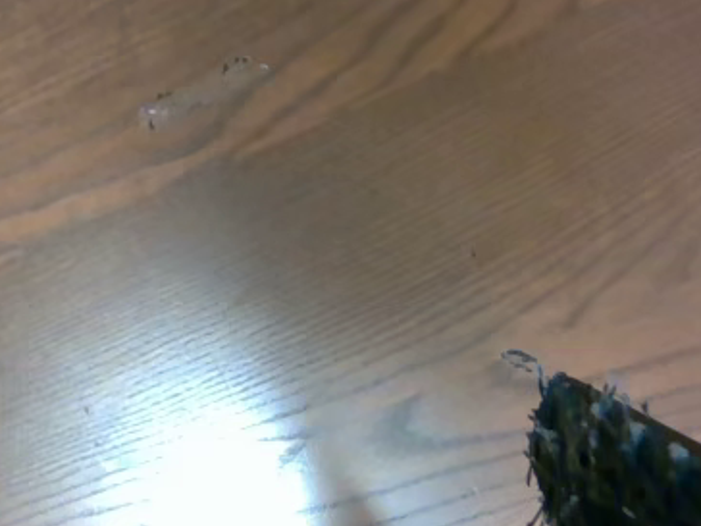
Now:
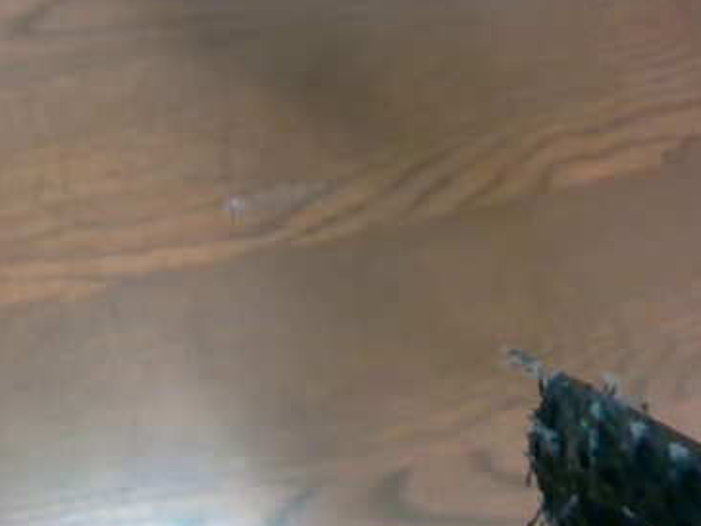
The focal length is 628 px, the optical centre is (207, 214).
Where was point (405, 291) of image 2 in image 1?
[393, 190]
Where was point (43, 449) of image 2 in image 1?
out of view
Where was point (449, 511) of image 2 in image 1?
[465, 433]
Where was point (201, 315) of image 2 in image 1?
[137, 269]
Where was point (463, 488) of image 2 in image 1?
[479, 406]
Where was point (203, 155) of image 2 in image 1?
[93, 50]
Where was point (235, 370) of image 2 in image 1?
[194, 328]
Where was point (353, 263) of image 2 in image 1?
[322, 165]
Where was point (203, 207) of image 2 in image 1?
[109, 126]
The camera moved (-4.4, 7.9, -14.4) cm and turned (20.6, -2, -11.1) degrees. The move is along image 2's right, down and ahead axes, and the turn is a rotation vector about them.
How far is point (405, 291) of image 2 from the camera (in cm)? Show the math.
In image 1: (393, 190)
Lens distortion: small
With the camera's turn undone = (393, 190) rotated by (-20.6, 2, 11.1) degrees = (408, 465)
Parallax in y = 465 − 291 = 174 px
Pixels from centre = 465 − 214 = 251 px
Depth = (focal length × move down − pixels from centre × move ahead) / parallax = (628 × 7.9 − 251 × (-14.4)) / 174 = (4961.2 − (-3614.4)) / 174 = 8575.6 / 174 = 49.3 cm
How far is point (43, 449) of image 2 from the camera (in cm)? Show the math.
In image 1: out of view, so can't triangulate
Depth ≈ 47.1 cm
